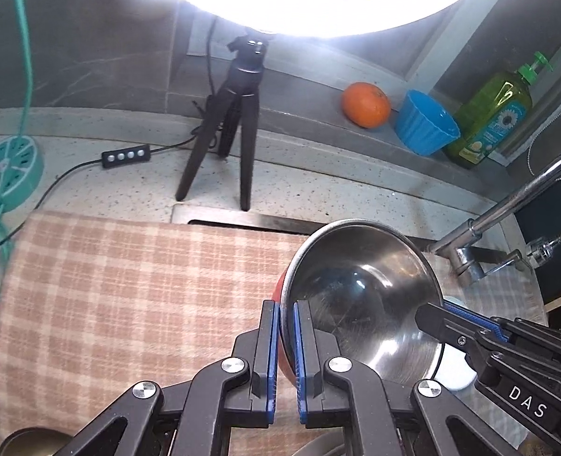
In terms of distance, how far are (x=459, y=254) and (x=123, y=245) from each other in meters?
0.44

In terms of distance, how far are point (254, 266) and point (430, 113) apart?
400 millimetres

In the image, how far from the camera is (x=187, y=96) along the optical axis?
1.072 feet

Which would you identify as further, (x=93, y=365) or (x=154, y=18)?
(x=154, y=18)

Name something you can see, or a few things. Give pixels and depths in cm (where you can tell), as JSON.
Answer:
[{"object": "black tripod", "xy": [230, 128], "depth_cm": 32.5}, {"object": "steel bowl", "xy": [366, 297], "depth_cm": 16.9}, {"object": "tap", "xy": [526, 203]}, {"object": "blue cup", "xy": [425, 123], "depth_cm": 36.9}, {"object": "checked cloth", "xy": [127, 297], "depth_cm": 23.6}, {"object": "brass bowl", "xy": [29, 452]}]

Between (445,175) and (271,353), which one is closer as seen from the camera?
(271,353)

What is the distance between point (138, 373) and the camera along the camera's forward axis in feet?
0.67

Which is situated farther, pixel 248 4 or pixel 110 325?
pixel 110 325

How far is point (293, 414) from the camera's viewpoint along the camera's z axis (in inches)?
8.84

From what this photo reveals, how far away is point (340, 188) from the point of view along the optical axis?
1.457ft

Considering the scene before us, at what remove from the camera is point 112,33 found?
0.23 m

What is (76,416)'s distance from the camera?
0.532 ft

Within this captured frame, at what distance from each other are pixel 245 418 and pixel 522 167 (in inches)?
32.05

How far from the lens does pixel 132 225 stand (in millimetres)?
276

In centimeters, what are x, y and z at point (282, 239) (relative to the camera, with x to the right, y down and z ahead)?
(0.2, 1.3, 32.5)

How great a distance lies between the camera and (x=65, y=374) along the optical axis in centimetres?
17.8

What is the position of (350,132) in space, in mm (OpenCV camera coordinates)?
(100, -138, 393)

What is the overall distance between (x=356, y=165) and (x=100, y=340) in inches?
16.11
